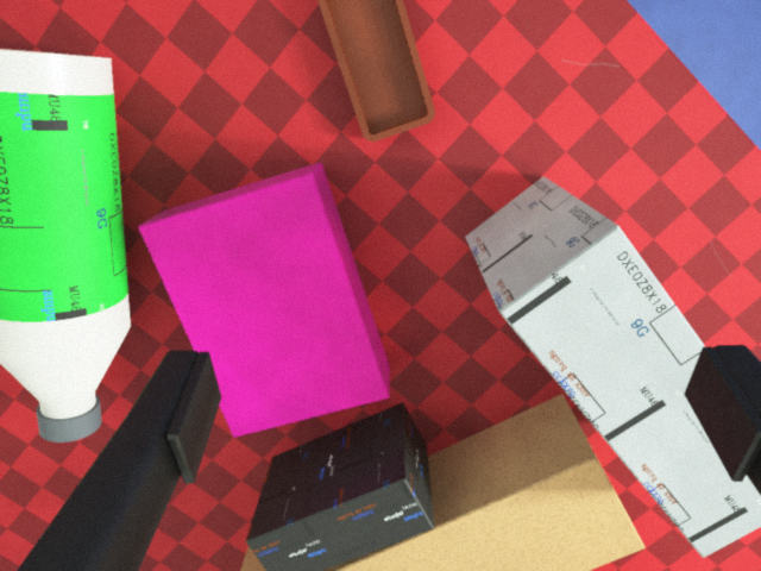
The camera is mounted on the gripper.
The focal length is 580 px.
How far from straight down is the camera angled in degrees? Roughly 20°
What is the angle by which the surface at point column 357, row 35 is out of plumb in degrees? Roughly 90°
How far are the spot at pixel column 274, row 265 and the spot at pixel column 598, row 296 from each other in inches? Roughly 5.8in
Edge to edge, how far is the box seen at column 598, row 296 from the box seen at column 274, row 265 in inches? Roughly 2.4in
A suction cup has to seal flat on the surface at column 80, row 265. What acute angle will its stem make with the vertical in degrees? Roughly 51°
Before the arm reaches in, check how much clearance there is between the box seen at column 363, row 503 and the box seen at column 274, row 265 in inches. Roughly 1.0in
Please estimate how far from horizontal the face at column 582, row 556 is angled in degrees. Roughly 0°
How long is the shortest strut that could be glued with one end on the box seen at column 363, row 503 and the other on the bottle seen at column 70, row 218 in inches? Roughly 3.7in
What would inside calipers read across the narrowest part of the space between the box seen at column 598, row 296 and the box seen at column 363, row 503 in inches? Roughly 3.5in
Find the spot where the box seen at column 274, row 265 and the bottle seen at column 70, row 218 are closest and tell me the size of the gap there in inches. Roughly 0.4in
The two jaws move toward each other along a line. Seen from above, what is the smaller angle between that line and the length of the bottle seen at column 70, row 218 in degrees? Roughly 84°
